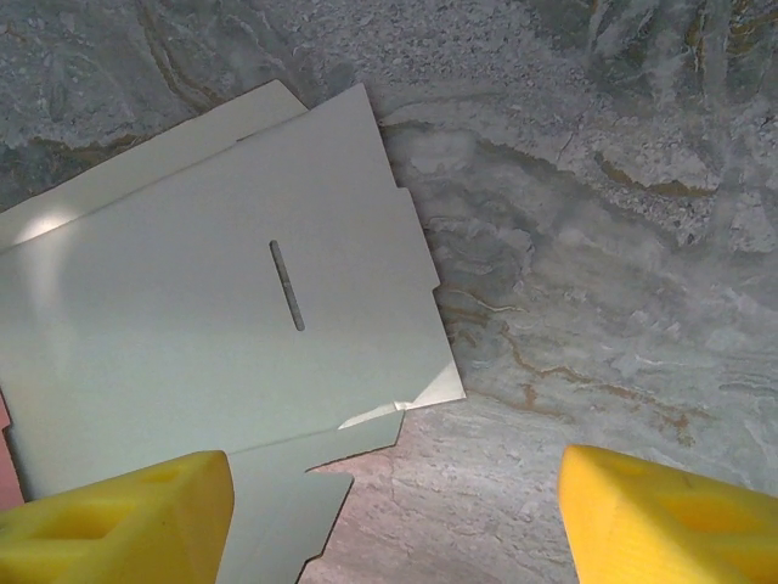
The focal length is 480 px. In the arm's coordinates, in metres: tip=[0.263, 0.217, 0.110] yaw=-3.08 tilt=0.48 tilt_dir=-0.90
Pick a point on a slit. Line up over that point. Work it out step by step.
Slit: at (293, 304)
Where the gripper would land: (464, 371)
Error right in the picture: about -0.071 m
Error up in the picture: about 0.025 m
Picture right, in the arm's axes = (cos(yaw), sin(yaw)) = (cos(-3.08), sin(-3.08)) = (-0.998, -0.062)
Picture up, in the arm's axes = (-sin(yaw), cos(yaw)) = (0.062, -0.998)
Move = error right * picture right + error up * picture up = -0.071 * (-0.998, -0.062) + 0.025 * (0.062, -0.998) = (0.072, -0.021) m
New position = tip + move = (0.263, 0.217) + (0.072, -0.021) = (0.335, 0.196) m
Distance to move = sqrt(0.072^2 + (-0.021)^2) = 0.075 m
Lined up already (within 0.02 m)? 0.075 >= 0.02, so no
